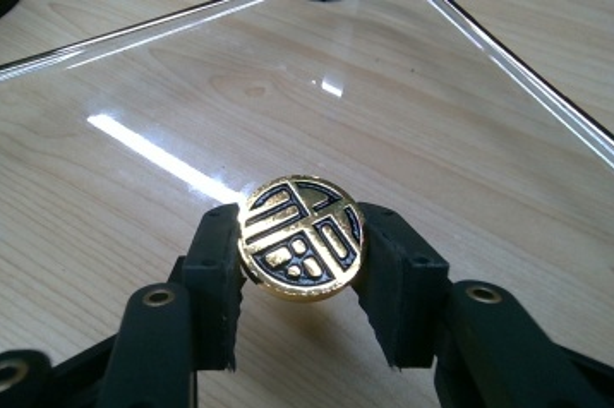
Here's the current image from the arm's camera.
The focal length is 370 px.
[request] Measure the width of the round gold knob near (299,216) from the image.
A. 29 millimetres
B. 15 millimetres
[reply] A.
